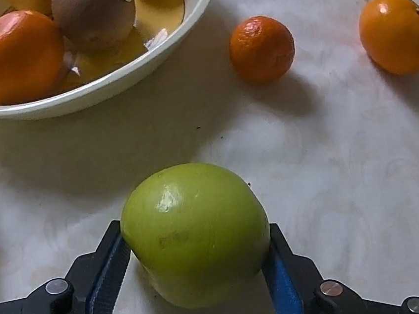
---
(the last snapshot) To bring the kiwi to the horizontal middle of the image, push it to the right.
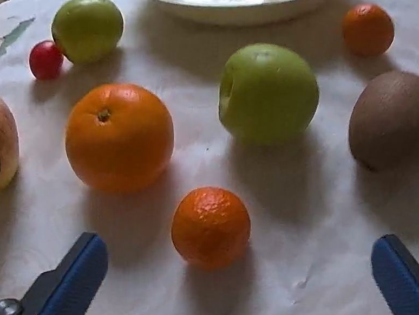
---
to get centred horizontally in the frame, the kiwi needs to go left.
